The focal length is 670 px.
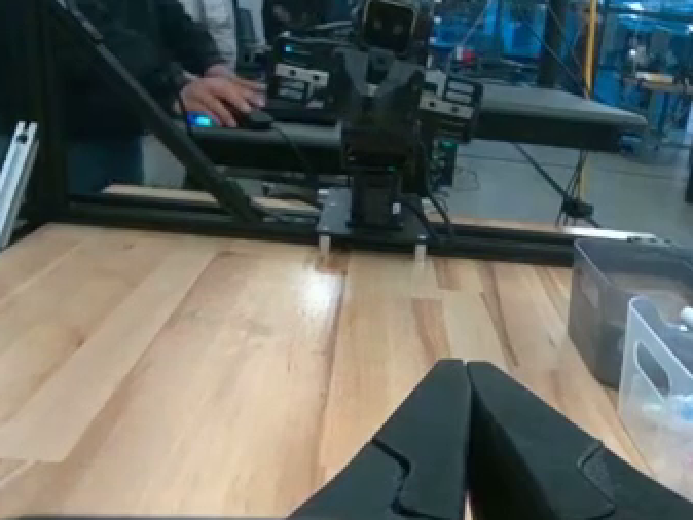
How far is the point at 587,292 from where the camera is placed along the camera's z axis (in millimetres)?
536

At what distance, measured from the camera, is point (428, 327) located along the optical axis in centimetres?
57.4

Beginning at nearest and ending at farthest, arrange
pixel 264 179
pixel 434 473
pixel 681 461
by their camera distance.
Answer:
pixel 434 473, pixel 681 461, pixel 264 179

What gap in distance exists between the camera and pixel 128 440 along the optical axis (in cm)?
40.1

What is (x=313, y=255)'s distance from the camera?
727mm

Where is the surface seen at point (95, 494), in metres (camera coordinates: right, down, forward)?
(-0.129, 0.122, 0.356)

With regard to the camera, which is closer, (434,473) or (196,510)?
(434,473)

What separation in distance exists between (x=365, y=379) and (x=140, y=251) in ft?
1.07

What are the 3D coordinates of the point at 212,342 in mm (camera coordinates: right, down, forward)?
(-102, 64, 525)

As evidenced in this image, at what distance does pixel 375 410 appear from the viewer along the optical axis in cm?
44.5

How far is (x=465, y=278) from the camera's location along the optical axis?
2.288 feet

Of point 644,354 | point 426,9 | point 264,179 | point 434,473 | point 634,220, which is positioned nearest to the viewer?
point 434,473

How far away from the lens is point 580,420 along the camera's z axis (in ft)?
1.47

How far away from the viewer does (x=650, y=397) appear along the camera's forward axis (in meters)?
0.42

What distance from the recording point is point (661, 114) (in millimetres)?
5052

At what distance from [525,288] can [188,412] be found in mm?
383

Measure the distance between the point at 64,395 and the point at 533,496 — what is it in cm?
43.2

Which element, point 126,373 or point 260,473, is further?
point 126,373

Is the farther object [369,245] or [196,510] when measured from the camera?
[369,245]

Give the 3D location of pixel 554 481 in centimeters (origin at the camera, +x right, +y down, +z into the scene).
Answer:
(2.1, 2.2, 6.4)

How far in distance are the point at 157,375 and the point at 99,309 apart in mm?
126

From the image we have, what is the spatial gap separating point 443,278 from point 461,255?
0.258ft

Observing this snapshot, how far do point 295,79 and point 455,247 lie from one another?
282mm
